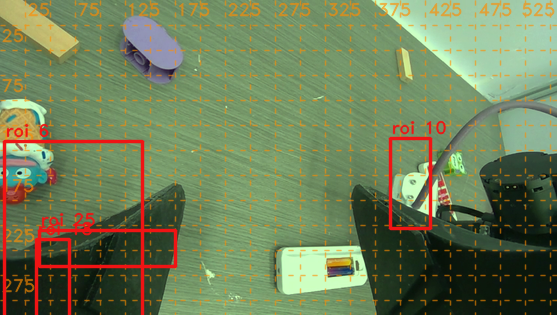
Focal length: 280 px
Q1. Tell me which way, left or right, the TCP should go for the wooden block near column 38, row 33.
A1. left

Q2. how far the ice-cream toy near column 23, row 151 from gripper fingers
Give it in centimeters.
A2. 18.8

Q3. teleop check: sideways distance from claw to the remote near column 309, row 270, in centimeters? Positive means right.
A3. +3.8

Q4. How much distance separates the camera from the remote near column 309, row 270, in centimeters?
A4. 31.9

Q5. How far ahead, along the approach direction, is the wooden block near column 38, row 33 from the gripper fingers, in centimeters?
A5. 16.2

